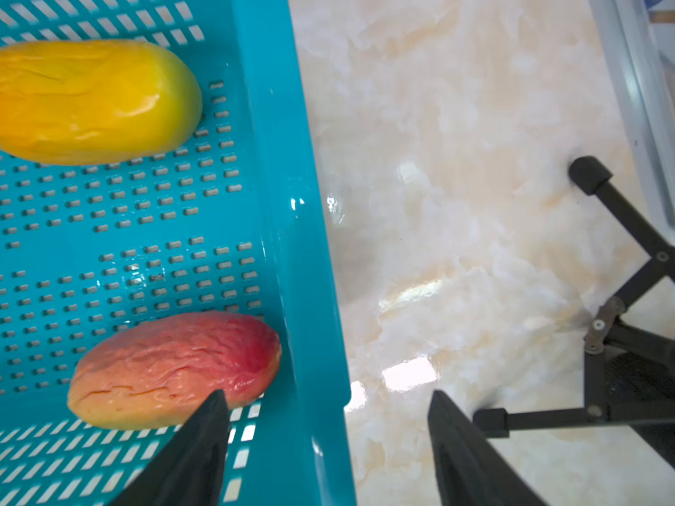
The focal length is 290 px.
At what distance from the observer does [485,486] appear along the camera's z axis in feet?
0.220

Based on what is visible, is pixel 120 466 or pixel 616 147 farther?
pixel 616 147

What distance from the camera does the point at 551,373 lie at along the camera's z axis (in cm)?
19.9

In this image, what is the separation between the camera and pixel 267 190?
9.0 centimetres

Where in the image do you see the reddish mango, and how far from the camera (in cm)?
(173,369), 14.3 cm

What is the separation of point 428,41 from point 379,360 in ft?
0.640

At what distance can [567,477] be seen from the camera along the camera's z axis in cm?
20.5

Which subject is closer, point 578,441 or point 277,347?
point 277,347

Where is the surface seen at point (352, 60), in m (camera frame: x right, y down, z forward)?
(0.009, -0.115, 0.184)

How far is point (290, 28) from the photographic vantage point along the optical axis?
0.087 m

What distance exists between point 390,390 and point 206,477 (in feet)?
0.494

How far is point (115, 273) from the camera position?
0.632 ft

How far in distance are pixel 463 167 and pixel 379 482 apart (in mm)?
205

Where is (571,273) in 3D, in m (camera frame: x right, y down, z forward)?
(0.153, 0.012, 0.194)

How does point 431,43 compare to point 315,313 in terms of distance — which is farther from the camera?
point 431,43

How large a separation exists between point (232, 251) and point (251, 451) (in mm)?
106

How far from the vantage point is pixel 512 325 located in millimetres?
197

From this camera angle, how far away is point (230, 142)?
0.187 m

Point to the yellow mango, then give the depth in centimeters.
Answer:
[83, 102], 13.5 centimeters
